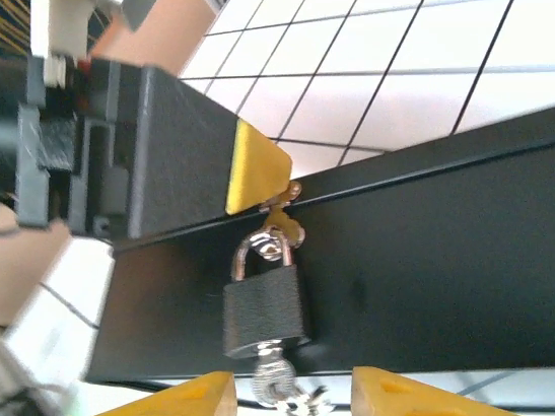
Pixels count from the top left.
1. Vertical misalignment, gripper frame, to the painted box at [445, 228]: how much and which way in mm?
17 mm up
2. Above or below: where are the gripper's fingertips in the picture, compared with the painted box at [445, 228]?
below
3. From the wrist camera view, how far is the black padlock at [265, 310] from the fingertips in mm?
55 mm
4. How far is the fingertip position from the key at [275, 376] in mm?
44 mm
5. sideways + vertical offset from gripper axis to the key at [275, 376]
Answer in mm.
5 mm left, 29 mm down
